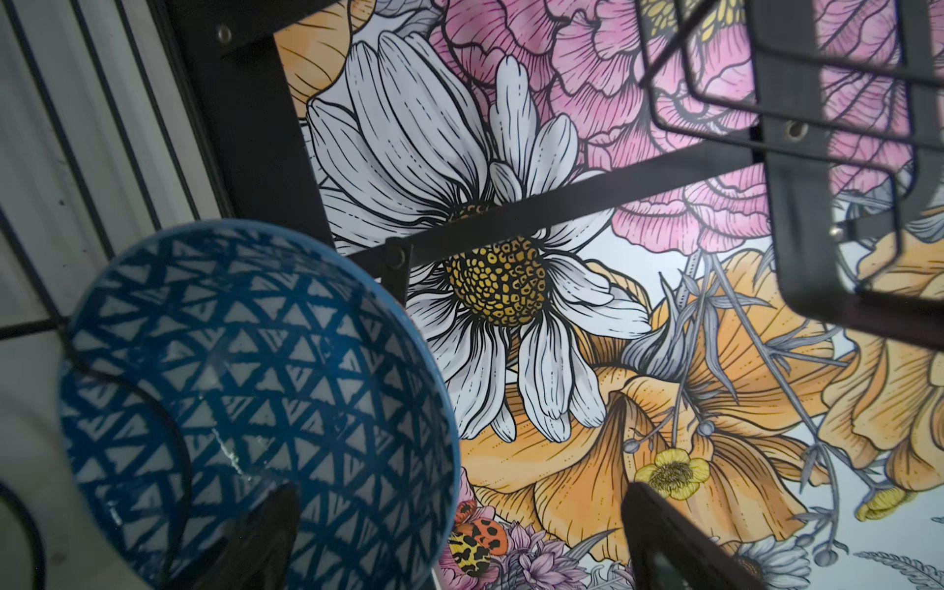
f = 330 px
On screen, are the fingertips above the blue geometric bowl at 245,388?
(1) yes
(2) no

2

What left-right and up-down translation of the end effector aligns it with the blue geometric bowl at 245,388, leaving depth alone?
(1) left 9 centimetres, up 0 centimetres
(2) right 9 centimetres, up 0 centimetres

1

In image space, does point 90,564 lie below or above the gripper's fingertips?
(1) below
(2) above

1

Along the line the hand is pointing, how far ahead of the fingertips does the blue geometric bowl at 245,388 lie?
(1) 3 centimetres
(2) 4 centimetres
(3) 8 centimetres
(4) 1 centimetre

2

